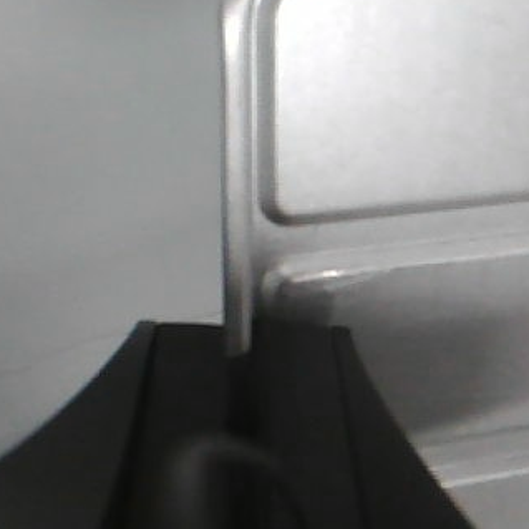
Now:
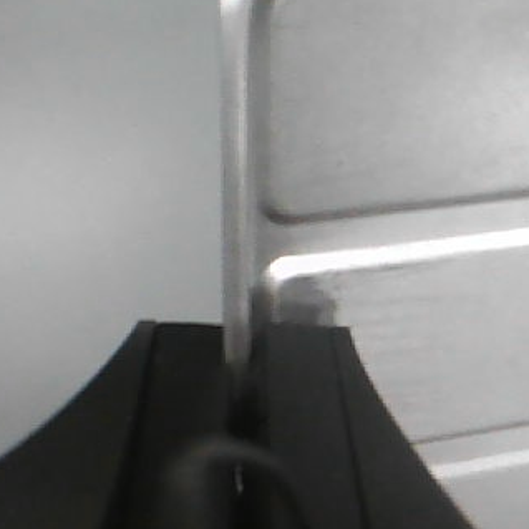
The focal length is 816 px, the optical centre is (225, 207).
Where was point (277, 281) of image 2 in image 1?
[279, 281]
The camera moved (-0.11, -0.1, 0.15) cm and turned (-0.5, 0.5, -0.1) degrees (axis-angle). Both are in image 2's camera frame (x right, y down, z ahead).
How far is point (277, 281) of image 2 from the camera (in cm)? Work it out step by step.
Match in image 1: (279, 281)
Lens distortion: small
With the camera's turn undone = (279, 281) rotated by (0.5, -0.5, 0.1) degrees = (272, 274)
Parallax in y = 274 - 281 = -7 px, too small to triangulate
Depth ~ 14.1 cm
